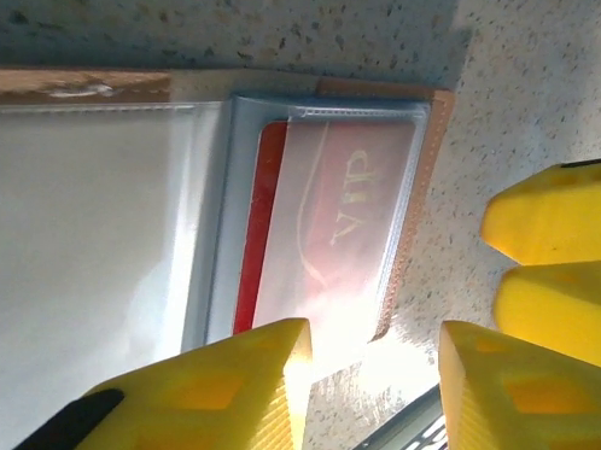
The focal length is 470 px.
In the gripper's forward direction, the gap from the tips to the red card at pixel (344, 227) measures 1.9 inches.
For alignment with the card holder at pixel (421, 185), the direction of travel is right.
I need to move sideways to line up with the red card at pixel (344, 227), and the move is 0.4 inches to the left.
